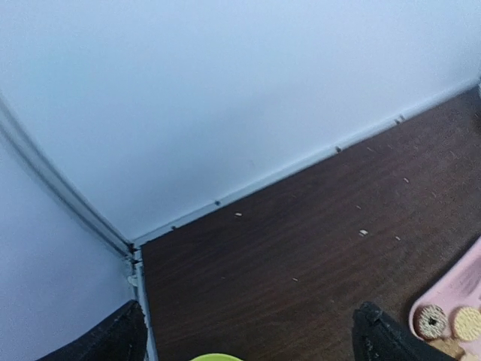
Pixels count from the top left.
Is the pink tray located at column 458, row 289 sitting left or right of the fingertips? Easy: right.
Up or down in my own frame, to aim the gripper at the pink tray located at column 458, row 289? The gripper should go down.
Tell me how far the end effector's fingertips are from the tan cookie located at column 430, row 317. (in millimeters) 282 mm, roughly.
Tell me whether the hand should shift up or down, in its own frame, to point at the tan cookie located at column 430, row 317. Go down.
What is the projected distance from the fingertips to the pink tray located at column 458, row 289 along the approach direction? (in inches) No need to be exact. I'd say 4 in.
